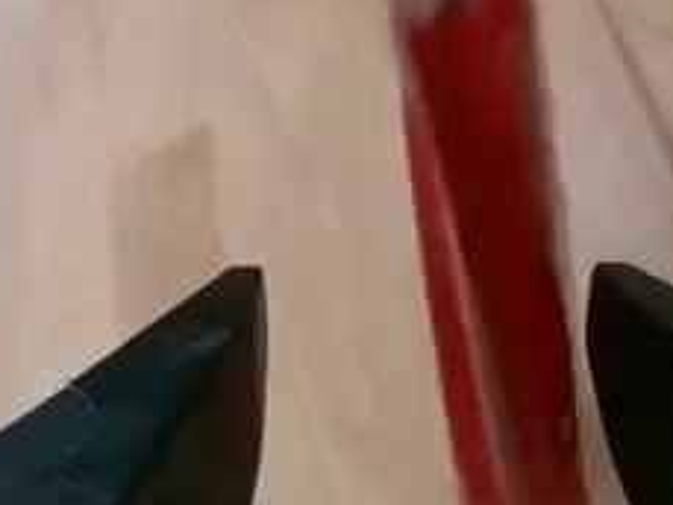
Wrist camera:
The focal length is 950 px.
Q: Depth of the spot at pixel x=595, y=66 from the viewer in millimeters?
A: Around 262 millimetres.
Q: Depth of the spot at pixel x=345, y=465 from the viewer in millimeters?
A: Around 262 millimetres.
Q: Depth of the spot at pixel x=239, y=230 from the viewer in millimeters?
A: Around 313 millimetres.
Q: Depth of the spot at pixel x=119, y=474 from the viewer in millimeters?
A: Around 64 millimetres.
